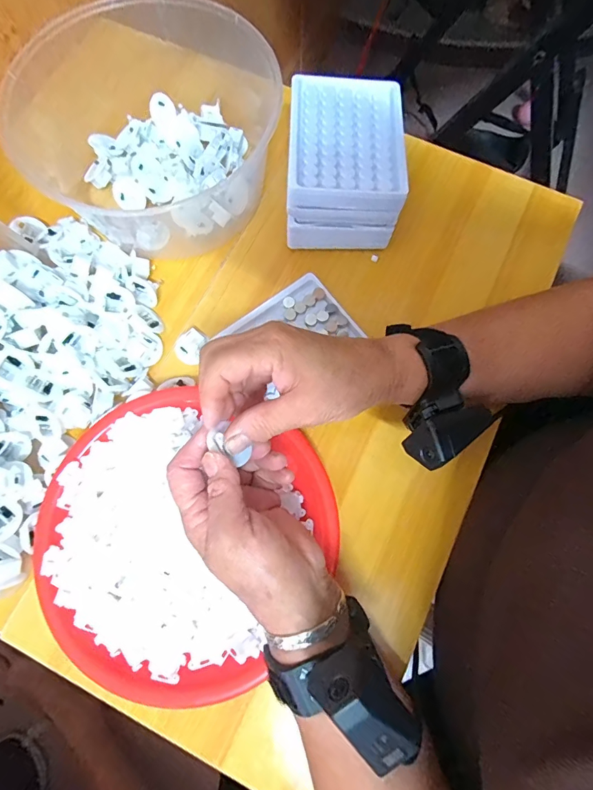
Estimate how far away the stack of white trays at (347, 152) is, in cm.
37.7
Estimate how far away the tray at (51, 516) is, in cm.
32.2
